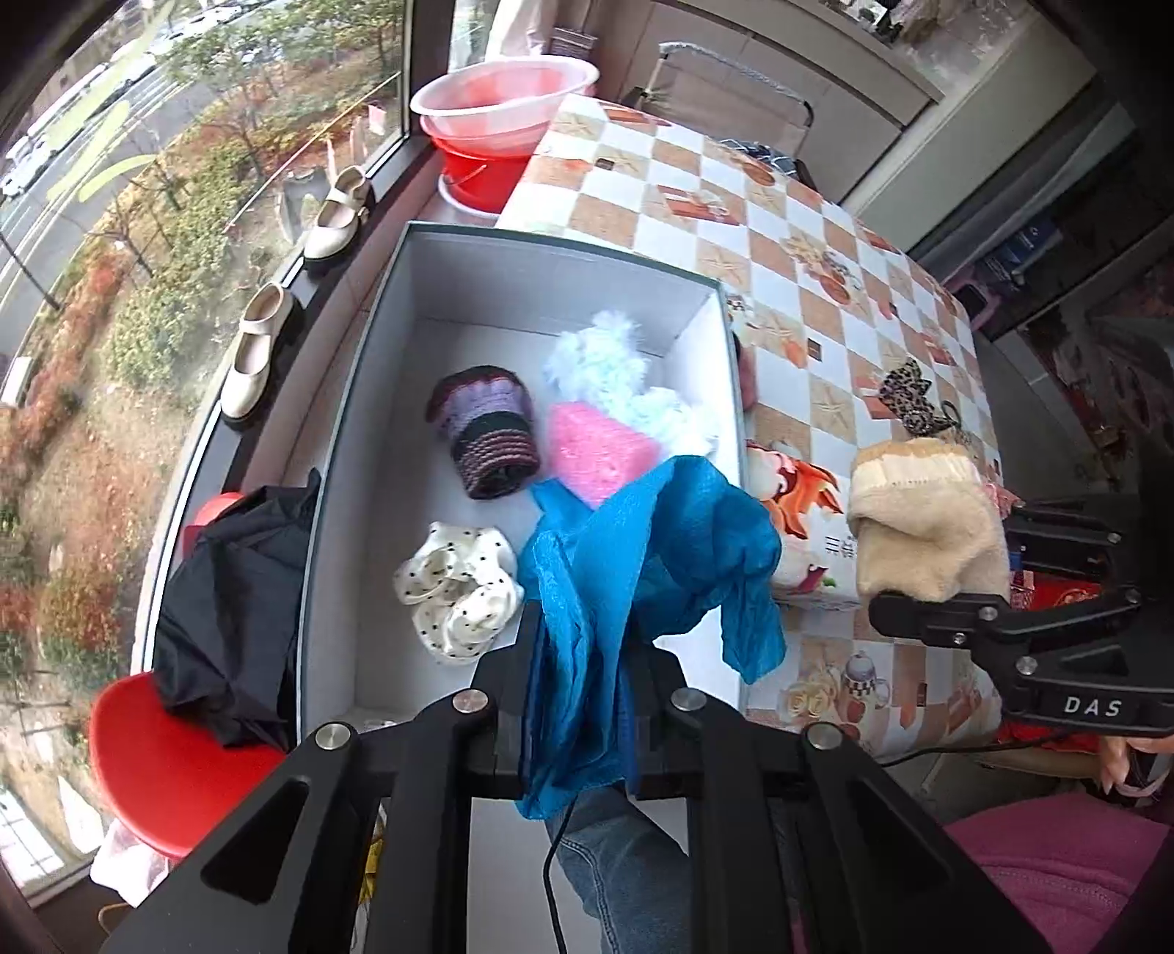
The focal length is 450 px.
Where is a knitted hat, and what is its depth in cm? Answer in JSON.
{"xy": [478, 409], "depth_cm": 25.2}
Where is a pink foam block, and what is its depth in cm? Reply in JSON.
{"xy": [596, 452], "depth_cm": 23.2}
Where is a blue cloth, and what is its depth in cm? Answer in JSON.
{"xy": [679, 544], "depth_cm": 11.8}
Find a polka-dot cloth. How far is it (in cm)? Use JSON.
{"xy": [462, 591], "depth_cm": 23.1}
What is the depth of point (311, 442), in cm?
77.2
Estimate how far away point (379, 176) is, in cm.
77.4
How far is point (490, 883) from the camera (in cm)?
63.9
